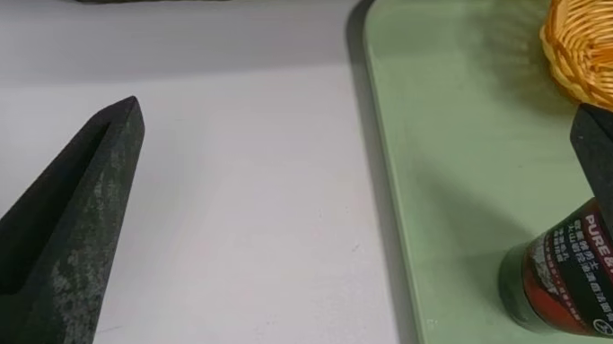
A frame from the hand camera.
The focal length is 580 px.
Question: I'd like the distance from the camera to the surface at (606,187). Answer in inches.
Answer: Roughly 4.3 in.

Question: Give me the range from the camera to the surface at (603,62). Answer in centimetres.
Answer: Roughly 34.7 cm.

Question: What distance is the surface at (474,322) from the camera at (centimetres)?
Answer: Roughly 30.2 cm.

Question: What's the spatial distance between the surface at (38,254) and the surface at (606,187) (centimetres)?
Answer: Roughly 9.9 cm.

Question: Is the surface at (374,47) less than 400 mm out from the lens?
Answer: Yes.

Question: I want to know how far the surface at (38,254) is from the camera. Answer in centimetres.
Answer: Roughly 8.4 cm.

